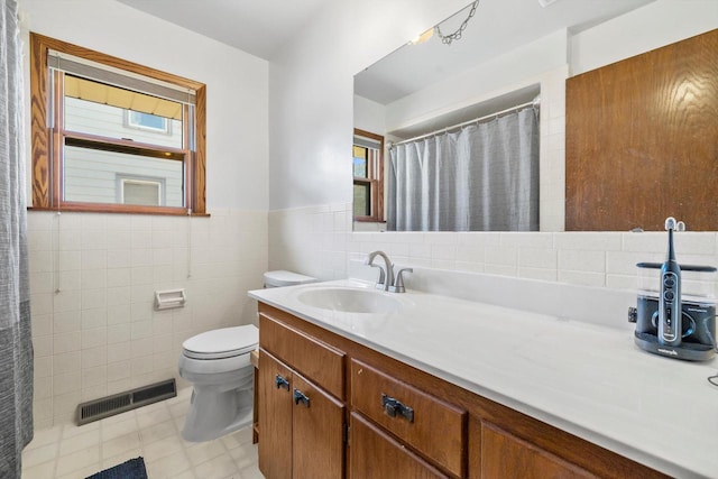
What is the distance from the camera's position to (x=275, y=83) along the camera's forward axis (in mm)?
2412

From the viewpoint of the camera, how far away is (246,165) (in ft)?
7.82

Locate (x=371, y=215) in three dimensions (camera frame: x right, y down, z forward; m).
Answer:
(0.07, -0.12, 1.59)

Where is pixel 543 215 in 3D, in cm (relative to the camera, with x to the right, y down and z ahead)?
(59, -8, 98)

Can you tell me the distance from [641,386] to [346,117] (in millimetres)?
1643

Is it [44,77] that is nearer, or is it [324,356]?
[324,356]

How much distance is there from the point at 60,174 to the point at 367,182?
5.77 ft

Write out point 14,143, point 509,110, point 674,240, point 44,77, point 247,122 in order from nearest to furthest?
point 674,240, point 509,110, point 14,143, point 44,77, point 247,122

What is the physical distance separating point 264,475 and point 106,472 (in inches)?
28.5

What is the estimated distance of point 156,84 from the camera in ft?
6.73

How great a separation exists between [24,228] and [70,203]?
33 cm

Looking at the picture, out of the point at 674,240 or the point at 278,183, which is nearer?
the point at 674,240

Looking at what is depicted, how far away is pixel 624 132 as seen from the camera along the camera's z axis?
2.67 ft

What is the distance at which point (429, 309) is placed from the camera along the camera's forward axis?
1021mm

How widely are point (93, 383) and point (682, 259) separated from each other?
8.87ft

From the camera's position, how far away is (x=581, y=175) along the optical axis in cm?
89

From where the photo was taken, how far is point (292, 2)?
6.16 ft

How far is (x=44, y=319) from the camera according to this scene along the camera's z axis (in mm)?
1675

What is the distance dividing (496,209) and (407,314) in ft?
1.66

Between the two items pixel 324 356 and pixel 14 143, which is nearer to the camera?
pixel 324 356

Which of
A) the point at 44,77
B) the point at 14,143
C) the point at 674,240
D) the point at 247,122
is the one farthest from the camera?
the point at 247,122

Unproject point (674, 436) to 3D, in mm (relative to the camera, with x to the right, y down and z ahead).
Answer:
(389, 243, 376)

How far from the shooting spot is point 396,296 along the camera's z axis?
121cm
